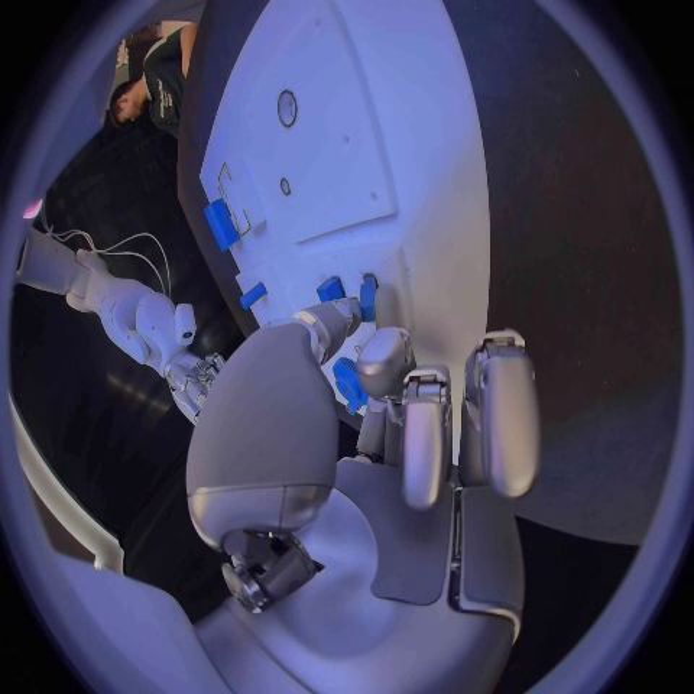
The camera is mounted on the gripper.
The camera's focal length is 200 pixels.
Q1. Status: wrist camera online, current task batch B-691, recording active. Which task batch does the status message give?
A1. Batch B-691

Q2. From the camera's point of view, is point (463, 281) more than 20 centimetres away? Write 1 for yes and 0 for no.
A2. 0

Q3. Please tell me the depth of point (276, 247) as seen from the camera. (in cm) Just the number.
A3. 21.6

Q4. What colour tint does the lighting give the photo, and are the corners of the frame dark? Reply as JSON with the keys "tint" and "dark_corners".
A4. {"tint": "bluish-purple", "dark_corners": true}

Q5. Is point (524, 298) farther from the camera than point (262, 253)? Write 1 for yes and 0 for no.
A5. 0

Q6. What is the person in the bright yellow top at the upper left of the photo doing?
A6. The person's top is dark, not bright yellow, and what they are doing isn't clear.

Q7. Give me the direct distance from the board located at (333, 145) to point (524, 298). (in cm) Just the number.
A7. 14.3

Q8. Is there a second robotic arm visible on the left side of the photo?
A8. Yes, a pale robotic arm with a hand is visible on the left.

